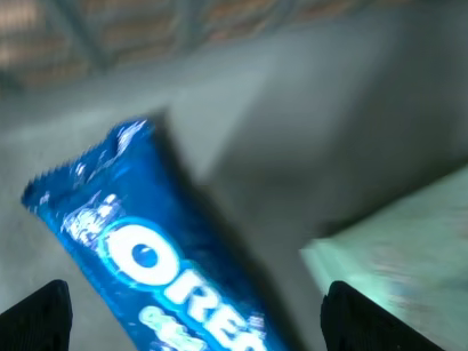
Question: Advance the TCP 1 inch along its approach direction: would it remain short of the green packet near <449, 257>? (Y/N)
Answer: Y.

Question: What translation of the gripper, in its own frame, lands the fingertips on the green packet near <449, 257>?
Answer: Right 11.0 centimetres, down 3.0 centimetres, forward 5.5 centimetres.

